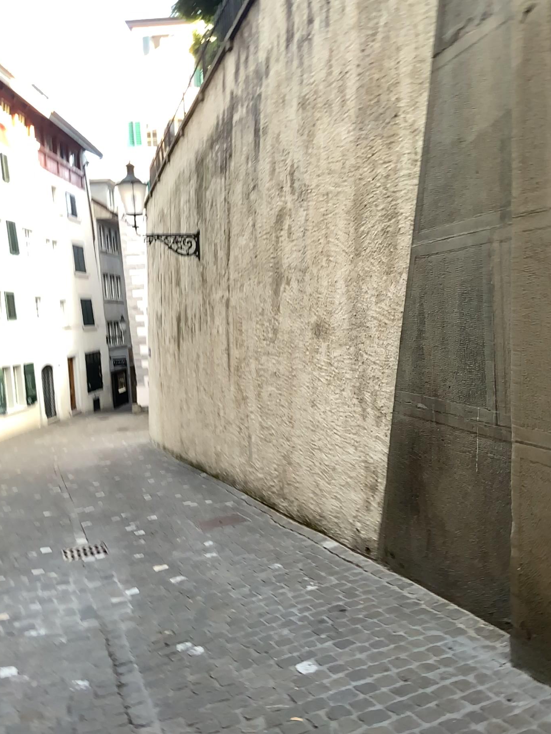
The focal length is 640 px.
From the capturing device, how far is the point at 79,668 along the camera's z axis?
323 centimetres

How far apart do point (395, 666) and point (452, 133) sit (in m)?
2.48

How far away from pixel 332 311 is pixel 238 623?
7.66ft

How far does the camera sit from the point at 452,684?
2.61 metres

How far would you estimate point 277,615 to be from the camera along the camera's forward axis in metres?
3.62

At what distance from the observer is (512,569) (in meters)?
2.66

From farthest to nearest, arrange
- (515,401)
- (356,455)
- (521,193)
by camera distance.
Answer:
(356,455) > (515,401) > (521,193)

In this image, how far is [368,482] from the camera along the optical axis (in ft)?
14.3

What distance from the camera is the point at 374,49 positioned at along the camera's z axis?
4.05 m

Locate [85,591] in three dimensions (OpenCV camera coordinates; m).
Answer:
(-1.28, 1.51, 4.33)

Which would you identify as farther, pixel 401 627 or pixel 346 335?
pixel 346 335

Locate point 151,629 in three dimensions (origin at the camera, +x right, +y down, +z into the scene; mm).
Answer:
(-700, 1486, 3624)

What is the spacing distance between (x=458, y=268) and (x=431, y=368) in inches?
23.5

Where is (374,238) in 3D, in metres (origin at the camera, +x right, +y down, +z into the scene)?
(0.64, -0.83, 4.12)

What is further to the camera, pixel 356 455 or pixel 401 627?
pixel 356 455

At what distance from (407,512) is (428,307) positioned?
1306 mm

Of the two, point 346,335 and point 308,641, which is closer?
point 308,641

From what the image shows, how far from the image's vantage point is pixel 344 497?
15.7 feet

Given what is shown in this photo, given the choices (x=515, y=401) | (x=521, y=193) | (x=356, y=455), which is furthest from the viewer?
(x=356, y=455)

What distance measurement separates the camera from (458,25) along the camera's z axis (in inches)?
118

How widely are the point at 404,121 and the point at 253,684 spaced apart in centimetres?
306

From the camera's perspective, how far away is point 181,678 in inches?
118

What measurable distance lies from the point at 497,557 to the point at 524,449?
0.73 m
